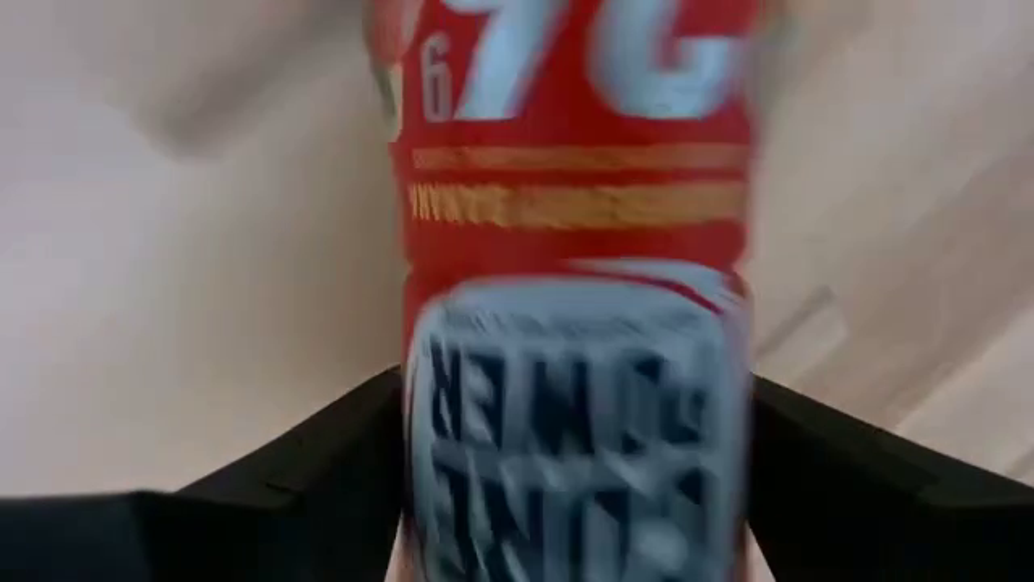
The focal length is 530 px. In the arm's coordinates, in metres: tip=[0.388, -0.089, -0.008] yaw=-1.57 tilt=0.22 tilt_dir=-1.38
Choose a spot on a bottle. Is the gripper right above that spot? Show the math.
Bottle: at (575, 243)
Going straight down, the gripper lands at: (569, 387)
Error right in the image ≈ -0.010 m
Error up in the image ≈ 0.038 m
Image right, in the arm's axes = (cos(yaw), sin(yaw)) = (cos(-1.57), sin(-1.57)) = (0.001, -1.000)
Image up, in the arm's axes = (-sin(yaw), cos(yaw)) = (1.000, 0.001)
Move = error right × image right + error up × image up = -0.010 × (0.001, -1.000) + 0.038 × (1.000, 0.001) = (0.038, 0.010) m
Goal = tip + move = (0.388, -0.089) + (0.038, 0.010) = (0.426, -0.079) m
Distance to move = √(0.038² + 0.010²) = 0.039 m
Lined up (within 0.02 m)? 0.039 ≥ 0.02, so no
